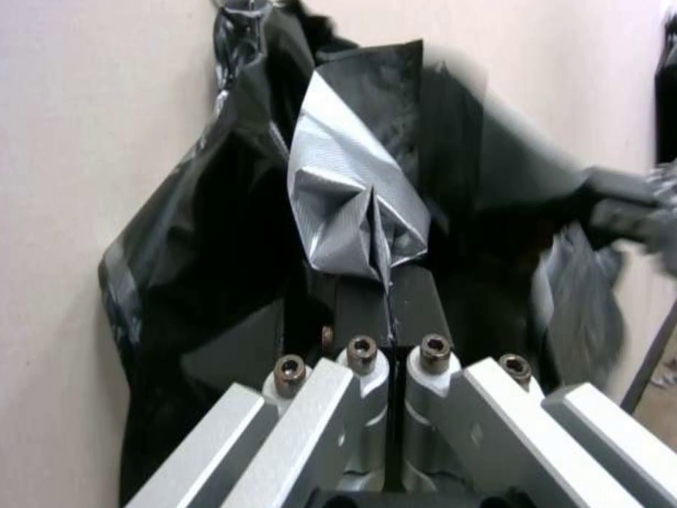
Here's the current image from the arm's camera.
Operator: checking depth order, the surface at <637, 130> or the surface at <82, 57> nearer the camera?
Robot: The surface at <82, 57>.
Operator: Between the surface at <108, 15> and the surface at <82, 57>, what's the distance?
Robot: Around 1.1 inches.
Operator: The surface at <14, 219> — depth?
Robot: Around 8.6 inches.
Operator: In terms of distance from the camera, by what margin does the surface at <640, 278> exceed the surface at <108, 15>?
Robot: Around 30.7 inches.
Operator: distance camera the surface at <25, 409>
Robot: Around 8.8 inches.
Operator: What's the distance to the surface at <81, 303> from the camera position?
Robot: Around 9.3 inches.
